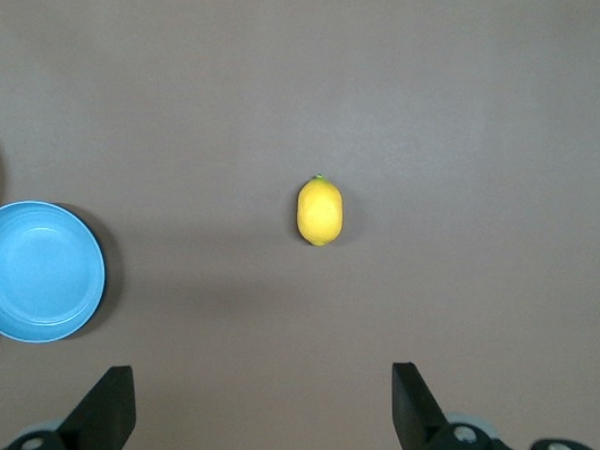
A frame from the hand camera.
- Estimate how far from the lens the surface at column 302, row 22 is.
- Estimated at 588 mm.
- What's the distance from my viewpoint to the surface at column 199, row 43?
- I'd estimate 591 mm.
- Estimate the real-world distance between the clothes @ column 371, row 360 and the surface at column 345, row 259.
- I can't spot any clothes.
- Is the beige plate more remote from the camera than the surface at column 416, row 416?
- I don't see the beige plate anywhere in the frame.
- Find the blue plate and give the pixel.
- column 33, row 271
